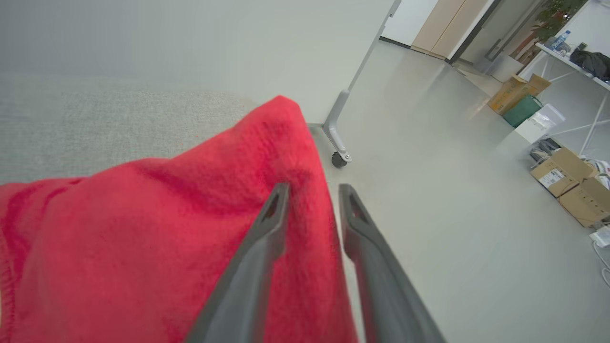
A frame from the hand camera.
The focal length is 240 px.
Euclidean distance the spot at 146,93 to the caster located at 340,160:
59.2 centimetres
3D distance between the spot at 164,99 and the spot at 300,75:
45.5 centimetres
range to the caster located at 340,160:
79.7 centimetres
